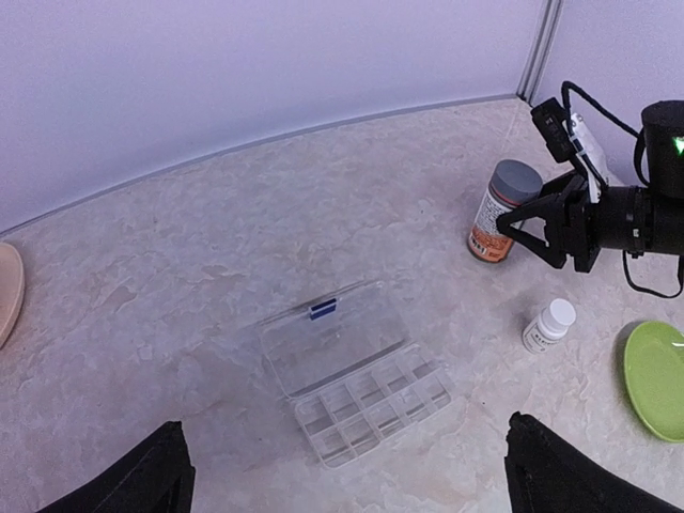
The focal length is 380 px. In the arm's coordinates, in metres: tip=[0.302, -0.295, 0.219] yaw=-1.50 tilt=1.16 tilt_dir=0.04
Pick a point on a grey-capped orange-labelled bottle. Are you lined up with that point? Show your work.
Grey-capped orange-labelled bottle: at (494, 210)
Spot straight below the gripper: (329, 495)
Error right in the image ≈ 0.158 m
Error up in the image ≈ 0.237 m
Image right, in the arm's axes = (cos(yaw), sin(yaw)) = (cos(-1.50), sin(-1.50)) = (0.071, -0.997)
Image up, in the arm's axes = (-sin(yaw), cos(yaw)) = (0.997, 0.071)
Move = error right × image right + error up × image up = 0.158 × (0.071, -0.997) + 0.237 × (0.997, 0.071) = (0.248, -0.141) m
Target = tip + move = (0.302, -0.295) + (0.248, -0.141) = (0.550, -0.436) m
Length of the move = √(0.248² + (-0.141)²) = 0.285 m
Lined up (within 0.02 m)? 0.285 ≥ 0.02, so no
